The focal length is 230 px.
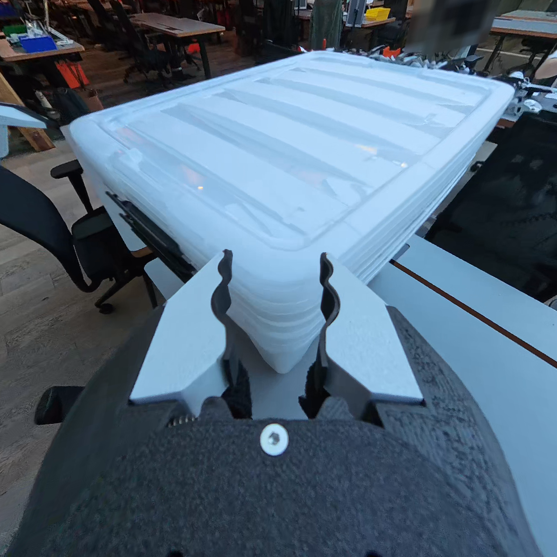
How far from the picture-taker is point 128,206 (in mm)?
255

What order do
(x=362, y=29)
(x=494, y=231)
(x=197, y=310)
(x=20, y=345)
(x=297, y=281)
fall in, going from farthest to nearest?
(x=362, y=29)
(x=20, y=345)
(x=494, y=231)
(x=297, y=281)
(x=197, y=310)

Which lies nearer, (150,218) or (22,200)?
(150,218)

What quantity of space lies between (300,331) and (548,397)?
0.66 m

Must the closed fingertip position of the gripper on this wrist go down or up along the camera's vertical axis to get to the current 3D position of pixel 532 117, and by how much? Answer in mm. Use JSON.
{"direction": "up", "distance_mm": 484}

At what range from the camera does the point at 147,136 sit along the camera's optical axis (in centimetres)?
28.1

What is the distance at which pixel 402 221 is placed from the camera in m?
0.22

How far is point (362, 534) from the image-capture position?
38 millimetres

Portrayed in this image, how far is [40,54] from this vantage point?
244.7 cm

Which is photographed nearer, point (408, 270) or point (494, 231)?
point (408, 270)

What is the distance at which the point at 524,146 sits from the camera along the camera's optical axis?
76.0 cm

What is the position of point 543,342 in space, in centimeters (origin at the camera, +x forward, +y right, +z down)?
(56.9, 64.5, 15.5)

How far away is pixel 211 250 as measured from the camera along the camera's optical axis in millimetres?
174

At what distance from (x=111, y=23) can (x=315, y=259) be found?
6017 millimetres

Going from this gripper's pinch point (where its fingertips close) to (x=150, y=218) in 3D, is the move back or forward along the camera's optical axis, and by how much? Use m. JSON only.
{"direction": "forward", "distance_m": 0.085}

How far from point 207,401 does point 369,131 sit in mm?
339

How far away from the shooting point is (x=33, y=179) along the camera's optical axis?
92.31 inches

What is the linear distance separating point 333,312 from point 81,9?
841.3 centimetres

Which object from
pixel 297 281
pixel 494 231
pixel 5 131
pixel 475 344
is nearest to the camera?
pixel 297 281

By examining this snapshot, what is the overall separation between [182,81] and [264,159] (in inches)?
215.67

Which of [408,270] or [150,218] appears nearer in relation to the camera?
[150,218]

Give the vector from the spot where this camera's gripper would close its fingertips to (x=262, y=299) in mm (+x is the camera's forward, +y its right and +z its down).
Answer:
(11, -10, 30)

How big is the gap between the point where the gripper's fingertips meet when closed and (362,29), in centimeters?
560.9

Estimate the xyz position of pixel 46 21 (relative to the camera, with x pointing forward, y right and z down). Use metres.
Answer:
(2.601, -2.582, -2.862)

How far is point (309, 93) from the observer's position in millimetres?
368

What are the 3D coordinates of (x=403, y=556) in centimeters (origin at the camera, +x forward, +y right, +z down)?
(3.6, 1.9, 4.3)

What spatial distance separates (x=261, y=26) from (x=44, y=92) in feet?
13.77
